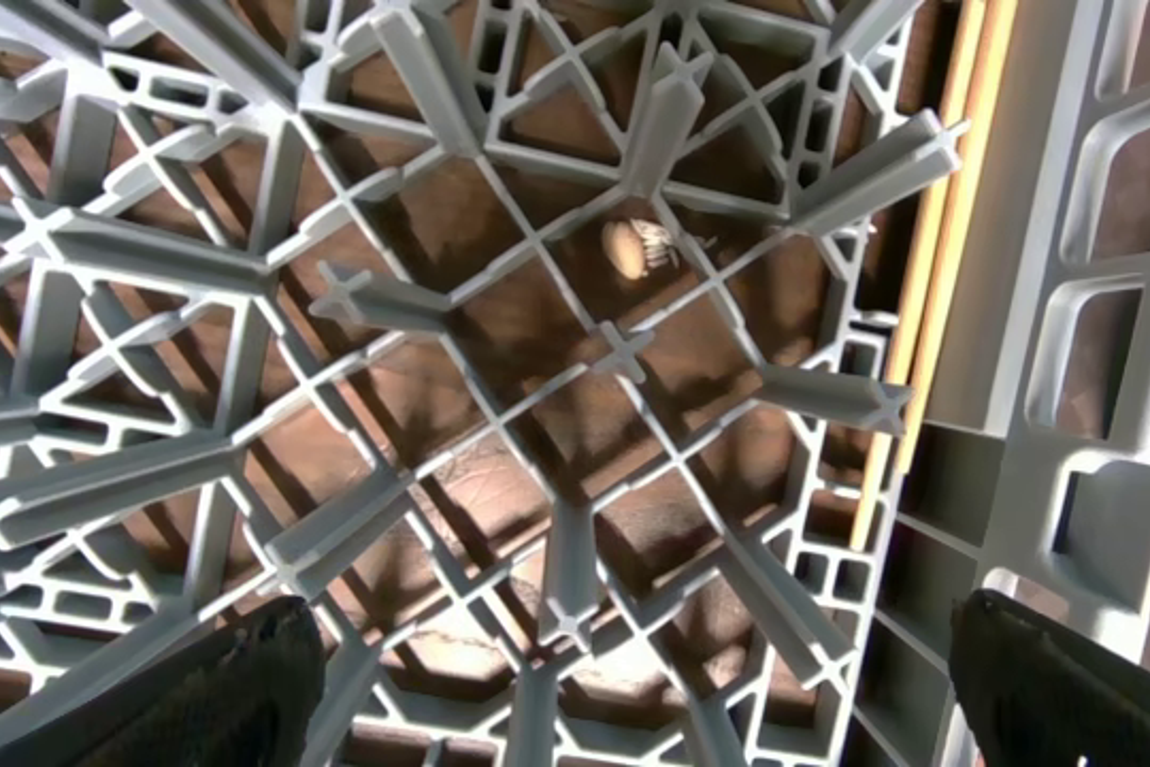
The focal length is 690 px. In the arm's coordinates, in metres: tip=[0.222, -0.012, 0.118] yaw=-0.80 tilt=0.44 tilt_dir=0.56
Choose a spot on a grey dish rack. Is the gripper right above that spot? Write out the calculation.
Grey dish rack: at (584, 341)
Spot straight below the gripper: (588, 478)
Offset right in the picture ~ -0.001 m
Offset up in the picture ~ 0.044 m
Picture right, in the arm's axes = (cos(yaw), sin(yaw)) = (cos(-0.80), sin(-0.80)) = (0.697, -0.717)
Picture up, in the arm's axes = (-sin(yaw), cos(yaw)) = (0.717, 0.697)
Move = offset right * picture right + offset up * picture up = -0.001 * (0.697, -0.717) + 0.044 * (0.717, 0.697) = (0.031, 0.031) m
Goal = tip + move = (0.222, -0.012) + (0.031, 0.031) = (0.253, 0.019) m
Distance to move = sqrt(0.031**2 + 0.031**2) = 0.044 m
Lined up (within 0.02 m)? 0.044 >= 0.02, so no
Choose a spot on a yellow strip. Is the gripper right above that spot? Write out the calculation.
Yellow strip: at (921, 275)
Spot straight below the gripper: (588, 478)
Offset right in the picture ~ 0.099 m
Offset up in the picture ~ 0.064 m
Picture right, in the arm's axes = (cos(yaw), sin(yaw)) = (cos(-0.80), sin(-0.80)) = (0.697, -0.717)
Picture up, in the arm's axes = (-sin(yaw), cos(yaw)) = (0.717, 0.697)
Move = offset right * picture right + offset up * picture up = 0.099 * (0.697, -0.717) + 0.064 * (0.717, 0.697) = (0.115, -0.026) m
Goal = tip + move = (0.222, -0.012) + (0.115, -0.026) = (0.337, -0.038) m
Distance to move = sqrt(0.115**2 + (-0.026)**2) = 0.118 m
Lined up (within 0.02 m)? 0.118 >= 0.02, so no
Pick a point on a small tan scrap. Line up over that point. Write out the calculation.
Small tan scrap: at (637, 246)
Spot straight below the gripper: (588, 478)
Offset right in the picture ~ 0.015 m
Offset up in the picture ~ 0.074 m
Picture right, in the arm's axes = (cos(yaw), sin(yaw)) = (cos(-0.80), sin(-0.80)) = (0.697, -0.717)
Picture up, in the arm's axes = (-sin(yaw), cos(yaw)) = (0.717, 0.697)
Move = offset right * picture right + offset up * picture up = 0.015 * (0.697, -0.717) + 0.074 * (0.717, 0.697) = (0.064, 0.041) m
Goal = tip + move = (0.222, -0.012) + (0.064, 0.041) = (0.286, 0.029) m
Distance to move = sqrt(0.064**2 + 0.041**2) = 0.076 m
Lined up before moving (within 0.02 m)? 0.076 >= 0.02, so no
